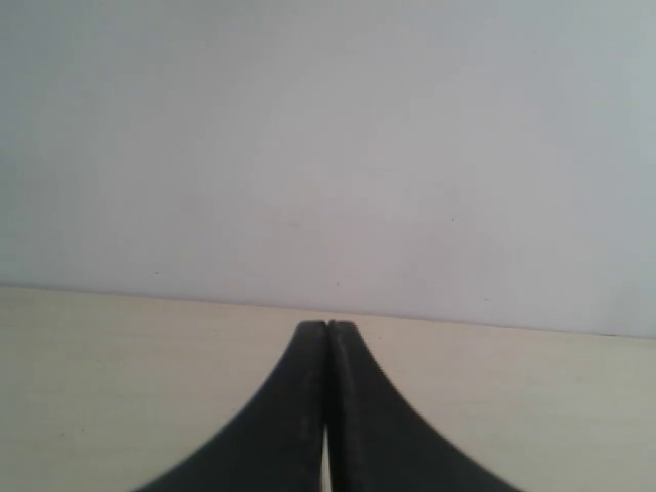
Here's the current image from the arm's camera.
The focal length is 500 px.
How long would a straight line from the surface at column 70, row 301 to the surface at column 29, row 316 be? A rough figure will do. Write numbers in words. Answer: Six centimetres.
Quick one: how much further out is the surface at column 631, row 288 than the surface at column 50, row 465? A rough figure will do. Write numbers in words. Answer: Forty-seven centimetres.
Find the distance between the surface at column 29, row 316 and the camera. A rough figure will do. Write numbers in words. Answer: Fifty-nine centimetres.
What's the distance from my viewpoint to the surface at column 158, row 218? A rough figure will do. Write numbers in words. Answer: Sixty-seven centimetres.
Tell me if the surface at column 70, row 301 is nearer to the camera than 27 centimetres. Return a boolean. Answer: False
